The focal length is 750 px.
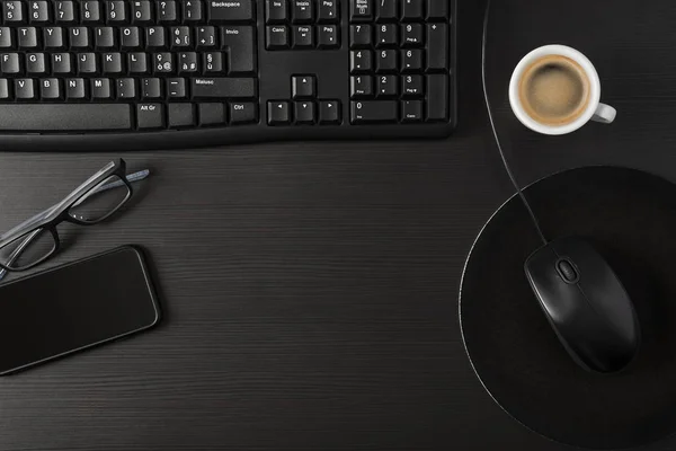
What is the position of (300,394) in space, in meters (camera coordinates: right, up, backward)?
(-0.04, -0.17, -0.75)

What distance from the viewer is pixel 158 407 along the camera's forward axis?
2.47ft

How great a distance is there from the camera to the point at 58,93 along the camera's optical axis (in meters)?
0.71

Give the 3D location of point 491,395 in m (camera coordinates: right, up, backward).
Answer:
(0.15, -0.17, -0.73)

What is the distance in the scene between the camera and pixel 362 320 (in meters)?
0.75

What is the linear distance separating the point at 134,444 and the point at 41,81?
14.5 inches

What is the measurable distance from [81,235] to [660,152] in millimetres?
589

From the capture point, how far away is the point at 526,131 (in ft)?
2.45

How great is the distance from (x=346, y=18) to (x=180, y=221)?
26 centimetres

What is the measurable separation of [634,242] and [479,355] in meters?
0.19

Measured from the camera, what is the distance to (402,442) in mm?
750

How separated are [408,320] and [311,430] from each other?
15cm

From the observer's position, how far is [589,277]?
668 mm

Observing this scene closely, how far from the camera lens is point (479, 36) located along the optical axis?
2.45 ft

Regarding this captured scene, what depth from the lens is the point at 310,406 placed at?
751 mm

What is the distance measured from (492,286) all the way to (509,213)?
74mm

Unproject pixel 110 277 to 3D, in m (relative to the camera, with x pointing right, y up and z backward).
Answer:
(-0.23, -0.05, -0.75)

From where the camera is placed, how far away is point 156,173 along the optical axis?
2.47 ft
